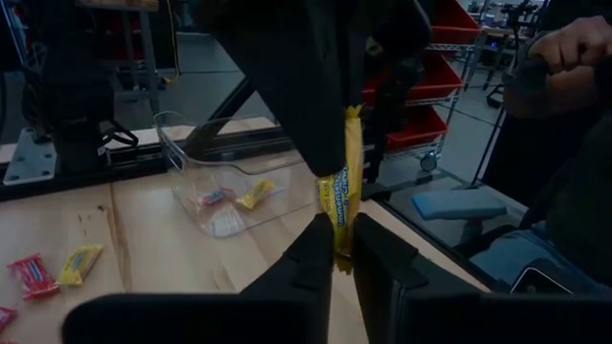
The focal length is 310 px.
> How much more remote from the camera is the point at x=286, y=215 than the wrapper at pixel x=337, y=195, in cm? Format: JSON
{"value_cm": 31.5}
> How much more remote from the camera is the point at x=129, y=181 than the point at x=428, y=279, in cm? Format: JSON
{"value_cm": 38.8}
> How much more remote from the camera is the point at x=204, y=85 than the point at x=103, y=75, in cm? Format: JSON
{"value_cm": 320.1}
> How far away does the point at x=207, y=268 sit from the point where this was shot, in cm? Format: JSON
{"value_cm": 32.2}
